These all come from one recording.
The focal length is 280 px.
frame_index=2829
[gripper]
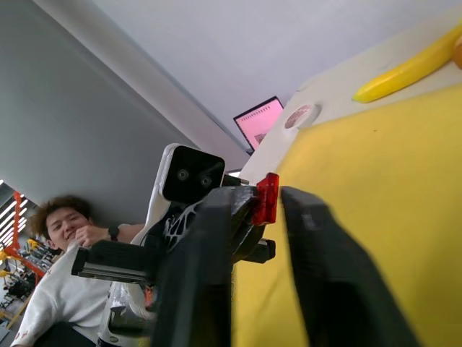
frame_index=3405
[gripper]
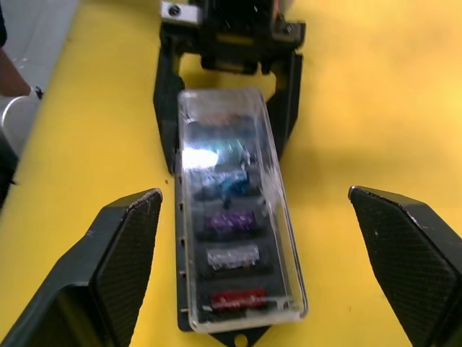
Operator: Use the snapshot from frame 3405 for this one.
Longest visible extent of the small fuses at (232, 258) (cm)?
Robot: 2.1 centimeters.
